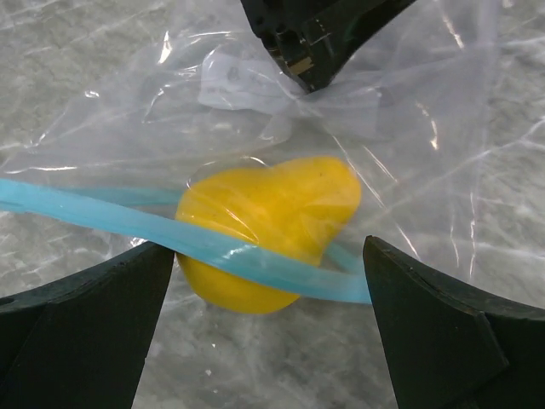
Q1. Quick one: depth of the spot at (x=47, y=362)?
A1. 0.071 metres

Q2. How far off is the spot at (x=455, y=228) from whoever took this picture?
A2. 0.205 metres

Q3. More than 0.29 metres between the camera and the spot at (x=301, y=262)?
A3. no

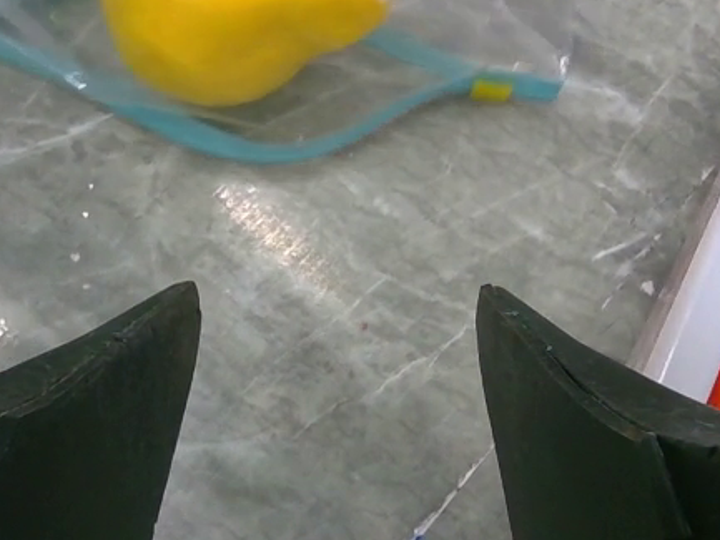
Q4. Quick one: depth of the spot at (x=629, y=291)?
A4. 0.247 metres

Q5. How far off is the spot at (x=343, y=226) from whoever took this picture?
A5. 0.239 metres

Q6. More than 0.5 metres between the camera and the spot at (x=270, y=401)?
A6. no

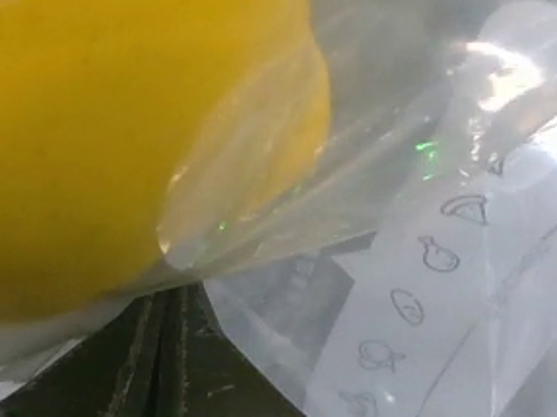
Q7. Quick one: depth of the spot at (x=0, y=107)?
A7. 0.117 metres

Q8. How far off is the spot at (x=131, y=344) from whoever took this picture?
A8. 0.101 metres

Q9. More than 0.2 metres between the camera and the spot at (x=177, y=177)?
A9. no

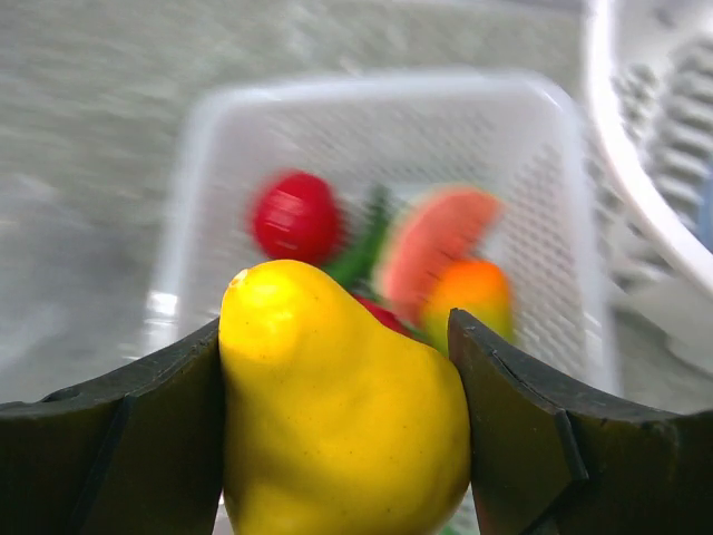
Q10. Quick one: depth of the spot at (x=499, y=69)?
A10. 0.420 metres

Q11. How far off is the spot at (x=311, y=133) from whoever took this picture?
A11. 0.339 metres

Q12. More than 0.02 metres between the camera and the spot at (x=643, y=480)?
A12. yes

